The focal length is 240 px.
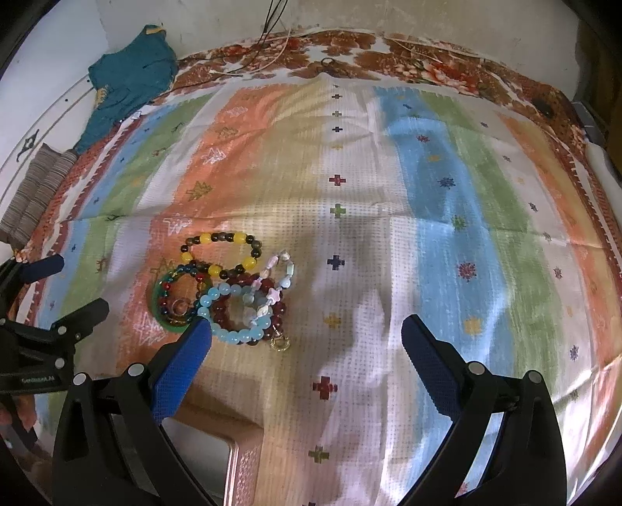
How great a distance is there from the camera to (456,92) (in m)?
0.427

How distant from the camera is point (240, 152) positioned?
32.3 centimetres

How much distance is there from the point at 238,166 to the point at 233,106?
0.688 feet

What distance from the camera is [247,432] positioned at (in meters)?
0.135

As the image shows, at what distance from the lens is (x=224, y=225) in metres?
0.253

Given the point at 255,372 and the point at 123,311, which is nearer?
the point at 255,372

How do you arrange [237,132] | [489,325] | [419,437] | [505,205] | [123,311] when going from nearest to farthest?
[419,437] < [489,325] < [123,311] < [505,205] < [237,132]

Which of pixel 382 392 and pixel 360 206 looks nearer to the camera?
pixel 382 392

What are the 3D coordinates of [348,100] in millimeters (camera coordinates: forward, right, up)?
(375, 70, 287)

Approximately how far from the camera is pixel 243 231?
25.3 cm

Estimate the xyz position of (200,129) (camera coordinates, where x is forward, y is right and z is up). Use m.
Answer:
(0.369, -0.207, 0.236)

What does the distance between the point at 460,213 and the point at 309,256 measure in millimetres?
185

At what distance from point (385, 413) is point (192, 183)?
1.173 feet

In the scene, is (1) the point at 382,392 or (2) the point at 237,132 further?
(2) the point at 237,132

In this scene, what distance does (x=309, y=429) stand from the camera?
15.2cm

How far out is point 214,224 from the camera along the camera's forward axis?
255 millimetres

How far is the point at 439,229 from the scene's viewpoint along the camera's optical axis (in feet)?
0.761

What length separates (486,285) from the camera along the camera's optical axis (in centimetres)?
20.0

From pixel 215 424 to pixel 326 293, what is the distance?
5.75 inches

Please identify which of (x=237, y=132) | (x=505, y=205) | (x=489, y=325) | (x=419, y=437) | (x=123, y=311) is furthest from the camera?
(x=237, y=132)

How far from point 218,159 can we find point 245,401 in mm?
319

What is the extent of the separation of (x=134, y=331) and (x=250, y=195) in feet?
0.683

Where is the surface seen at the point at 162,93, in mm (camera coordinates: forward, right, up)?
(540, -488, 530)
